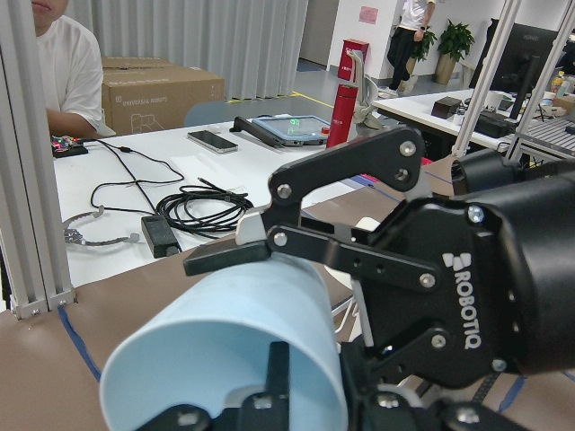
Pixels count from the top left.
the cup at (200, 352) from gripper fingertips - 0.05 m
